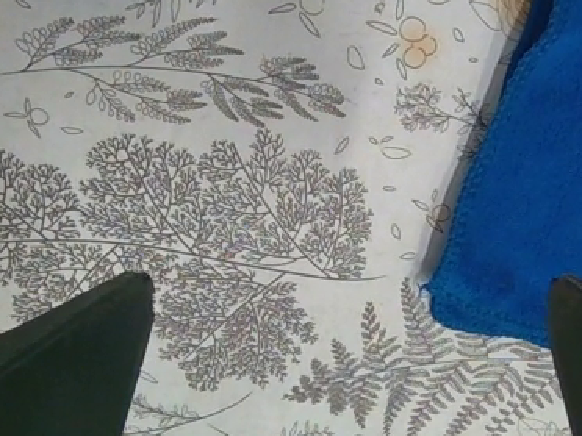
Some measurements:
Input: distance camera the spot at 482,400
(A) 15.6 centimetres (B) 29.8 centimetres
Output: (B) 29.8 centimetres
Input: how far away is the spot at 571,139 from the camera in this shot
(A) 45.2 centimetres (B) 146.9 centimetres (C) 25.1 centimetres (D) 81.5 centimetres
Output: (C) 25.1 centimetres
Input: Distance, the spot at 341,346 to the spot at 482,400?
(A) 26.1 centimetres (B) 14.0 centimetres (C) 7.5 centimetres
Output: (C) 7.5 centimetres
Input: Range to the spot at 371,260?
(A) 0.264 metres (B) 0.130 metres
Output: (A) 0.264 metres
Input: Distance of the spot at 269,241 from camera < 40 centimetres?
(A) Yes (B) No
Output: (A) Yes
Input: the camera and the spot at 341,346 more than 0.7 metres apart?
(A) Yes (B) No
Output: (B) No
